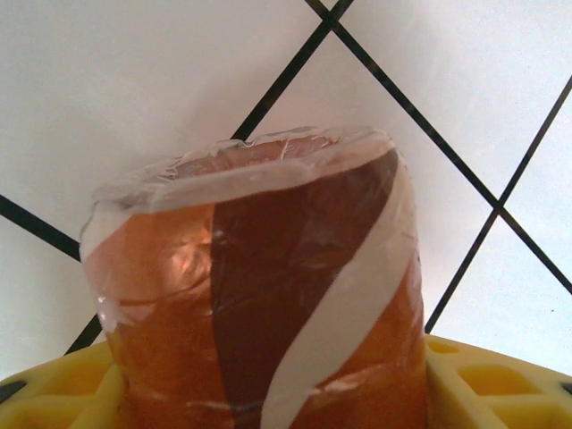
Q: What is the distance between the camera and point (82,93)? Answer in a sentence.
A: In this image, the depth of point (82,93) is roughly 89 mm.
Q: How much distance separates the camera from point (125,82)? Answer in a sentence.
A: Looking through the camera, point (125,82) is about 93 mm away.
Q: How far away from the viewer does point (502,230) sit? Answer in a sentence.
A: The picture puts point (502,230) at a depth of 147 mm.
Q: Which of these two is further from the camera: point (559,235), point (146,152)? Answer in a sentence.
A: Depth comparison of point (559,235) and point (146,152): the farther is point (559,235).
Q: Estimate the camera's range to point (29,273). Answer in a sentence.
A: Looking through the camera, point (29,273) is about 88 mm away.
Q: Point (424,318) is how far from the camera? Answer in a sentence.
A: Point (424,318) sits 134 mm from the camera.
